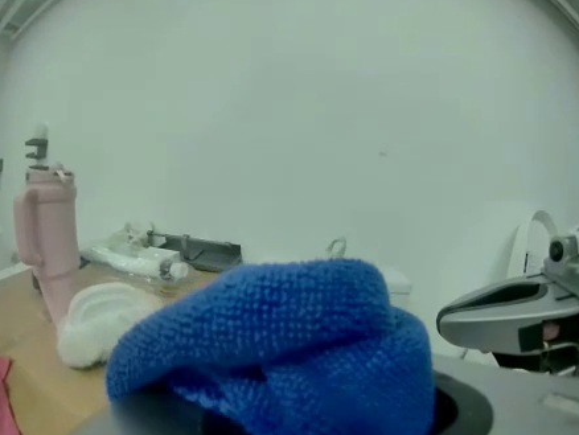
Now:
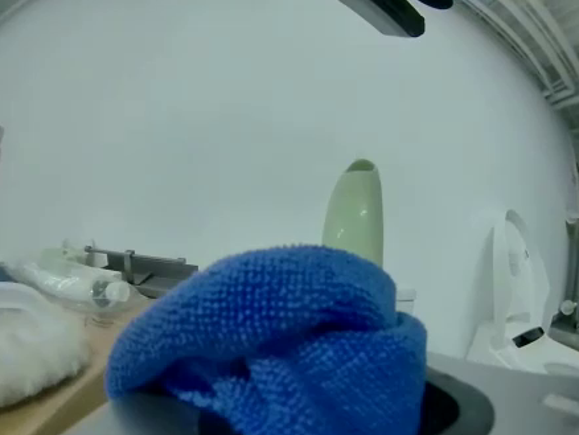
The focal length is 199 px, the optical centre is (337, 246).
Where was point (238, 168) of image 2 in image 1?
[271, 164]
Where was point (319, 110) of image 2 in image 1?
[345, 105]
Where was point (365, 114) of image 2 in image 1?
[392, 106]
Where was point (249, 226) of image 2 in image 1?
[281, 215]
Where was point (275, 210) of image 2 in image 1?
[303, 202]
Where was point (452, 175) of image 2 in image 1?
[480, 169]
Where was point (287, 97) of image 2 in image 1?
[314, 92]
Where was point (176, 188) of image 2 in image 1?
[220, 181]
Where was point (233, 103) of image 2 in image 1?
[264, 102]
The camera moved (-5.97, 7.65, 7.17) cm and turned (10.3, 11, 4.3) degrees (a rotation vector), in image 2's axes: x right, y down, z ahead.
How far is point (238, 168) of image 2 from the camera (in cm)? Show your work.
Match in image 1: (271, 164)
Lens distortion: too large to triangulate
Depth ≈ 46.9 cm
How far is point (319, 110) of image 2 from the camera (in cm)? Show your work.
Match in image 1: (345, 105)
Lens distortion: too large to triangulate
Depth ≈ 52.2 cm
